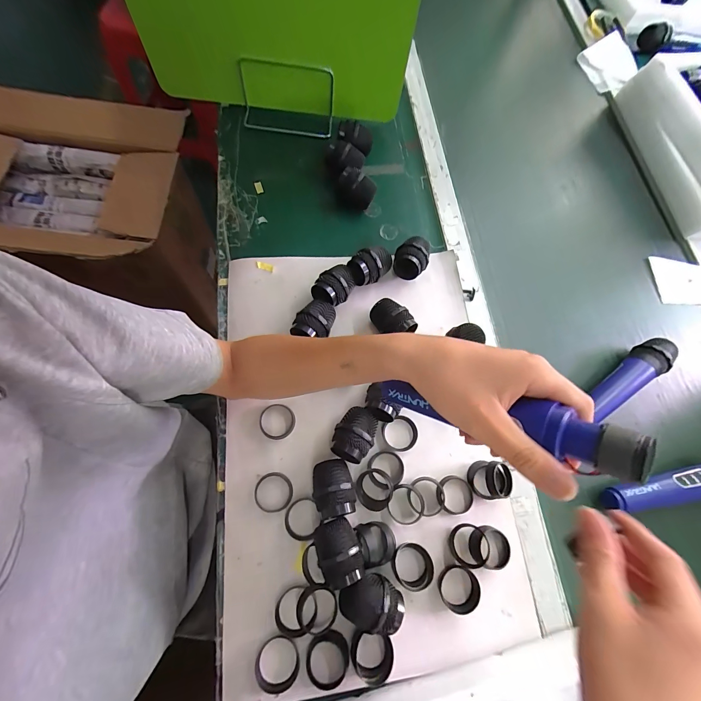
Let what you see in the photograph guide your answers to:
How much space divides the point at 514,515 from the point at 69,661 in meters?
0.459

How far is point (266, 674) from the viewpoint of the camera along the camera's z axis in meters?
0.333

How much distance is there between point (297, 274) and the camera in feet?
1.590

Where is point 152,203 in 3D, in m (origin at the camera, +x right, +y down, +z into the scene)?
(-0.510, -0.379, 0.840)

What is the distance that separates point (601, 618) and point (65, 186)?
1.284 meters

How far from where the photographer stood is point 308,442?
0.414 metres

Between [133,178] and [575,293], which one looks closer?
[575,293]

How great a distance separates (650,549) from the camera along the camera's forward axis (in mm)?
226

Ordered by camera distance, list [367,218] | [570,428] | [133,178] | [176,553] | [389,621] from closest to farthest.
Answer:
1. [570,428]
2. [389,621]
3. [176,553]
4. [367,218]
5. [133,178]

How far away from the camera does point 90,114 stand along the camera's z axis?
2.945 ft

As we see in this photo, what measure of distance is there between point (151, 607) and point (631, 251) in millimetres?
871

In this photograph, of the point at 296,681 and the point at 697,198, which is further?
the point at 697,198

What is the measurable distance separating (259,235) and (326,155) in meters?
0.167

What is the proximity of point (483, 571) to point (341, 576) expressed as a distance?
7.05 inches

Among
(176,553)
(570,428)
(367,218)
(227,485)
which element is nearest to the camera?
(570,428)

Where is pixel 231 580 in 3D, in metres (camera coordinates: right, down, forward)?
(-0.130, 0.251, 0.356)

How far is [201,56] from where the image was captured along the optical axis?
580 mm

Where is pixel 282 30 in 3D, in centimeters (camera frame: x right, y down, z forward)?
(-8.9, -41.9, 42.7)

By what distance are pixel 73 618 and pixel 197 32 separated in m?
0.771

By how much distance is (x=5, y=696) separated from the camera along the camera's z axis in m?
0.220

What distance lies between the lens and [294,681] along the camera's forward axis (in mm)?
330

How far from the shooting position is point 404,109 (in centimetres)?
61.1

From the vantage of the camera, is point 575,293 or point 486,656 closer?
point 486,656
